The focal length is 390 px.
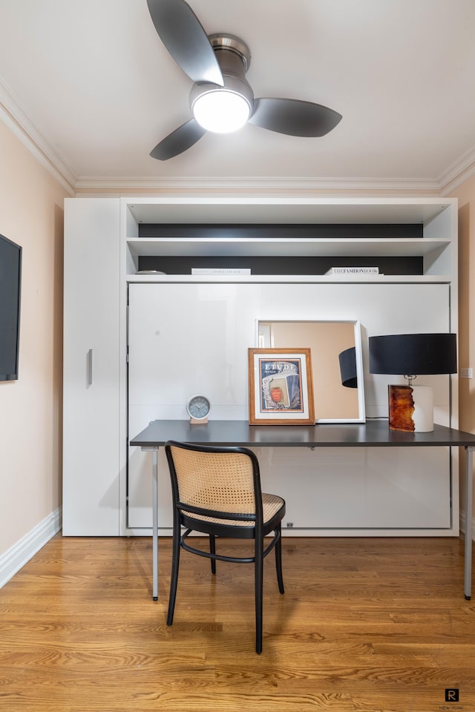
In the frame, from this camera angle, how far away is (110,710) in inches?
53.9

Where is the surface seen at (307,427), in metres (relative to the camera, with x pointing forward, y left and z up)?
(2.44, -0.44, -0.45)

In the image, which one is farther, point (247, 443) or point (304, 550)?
point (304, 550)

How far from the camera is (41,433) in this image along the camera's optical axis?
256 centimetres

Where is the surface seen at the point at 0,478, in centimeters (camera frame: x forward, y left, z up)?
(211, 128, -66)

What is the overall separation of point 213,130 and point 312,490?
2.26 meters

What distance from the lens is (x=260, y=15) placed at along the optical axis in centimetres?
161

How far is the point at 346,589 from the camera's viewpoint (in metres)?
2.10

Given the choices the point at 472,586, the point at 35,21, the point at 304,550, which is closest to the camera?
the point at 35,21

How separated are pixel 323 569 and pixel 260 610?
0.82 meters

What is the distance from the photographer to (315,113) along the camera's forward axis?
184 cm

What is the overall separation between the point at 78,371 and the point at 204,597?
158 centimetres

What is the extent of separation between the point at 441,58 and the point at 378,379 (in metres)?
1.81

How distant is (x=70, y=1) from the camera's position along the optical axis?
1.55 meters

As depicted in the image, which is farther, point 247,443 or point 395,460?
point 395,460

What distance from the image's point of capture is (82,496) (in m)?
2.63

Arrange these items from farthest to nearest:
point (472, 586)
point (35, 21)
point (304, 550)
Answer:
1. point (304, 550)
2. point (472, 586)
3. point (35, 21)

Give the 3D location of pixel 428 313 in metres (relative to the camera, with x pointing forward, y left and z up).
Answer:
(2.72, -1.33, 0.30)

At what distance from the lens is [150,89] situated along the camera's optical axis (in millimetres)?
2064

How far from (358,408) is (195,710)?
1.83m

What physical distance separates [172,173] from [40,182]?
36.5 inches

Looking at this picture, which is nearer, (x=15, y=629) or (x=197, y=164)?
(x=15, y=629)

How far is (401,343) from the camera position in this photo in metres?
2.21
